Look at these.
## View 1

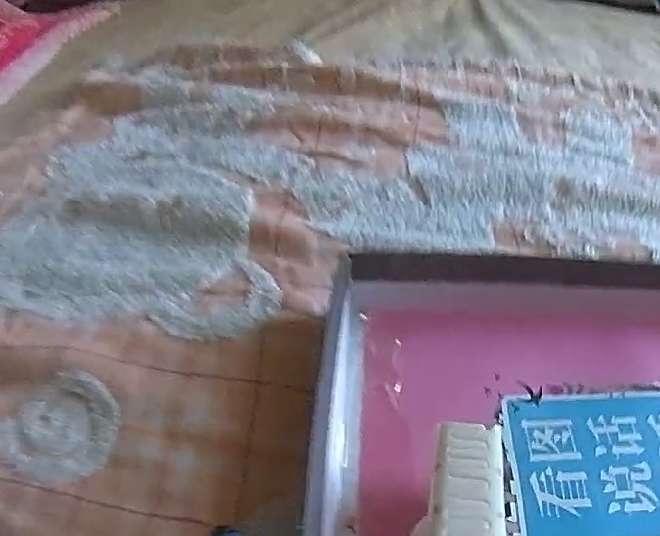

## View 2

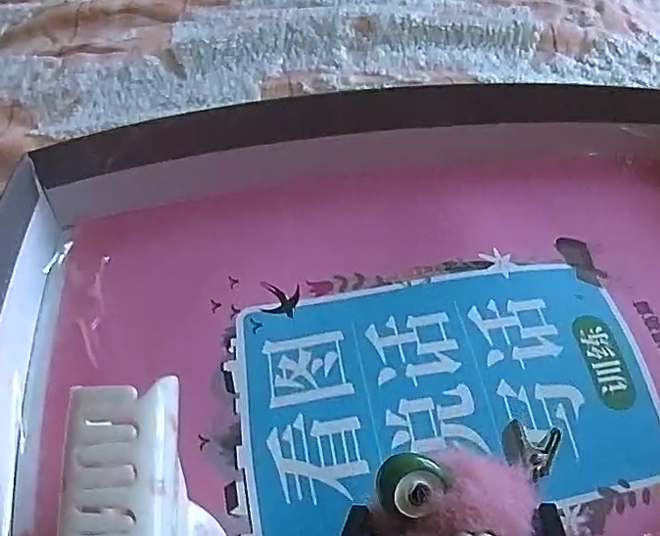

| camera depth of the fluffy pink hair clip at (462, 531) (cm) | 9.4 |
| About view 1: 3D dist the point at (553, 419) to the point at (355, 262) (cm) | 12.9 |
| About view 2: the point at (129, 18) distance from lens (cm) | 36.8 |
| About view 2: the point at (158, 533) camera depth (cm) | 11.0 |
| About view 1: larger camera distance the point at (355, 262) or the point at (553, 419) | point at (355, 262) |
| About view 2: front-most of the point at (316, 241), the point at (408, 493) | point at (408, 493) |
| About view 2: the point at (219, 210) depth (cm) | 22.7 |
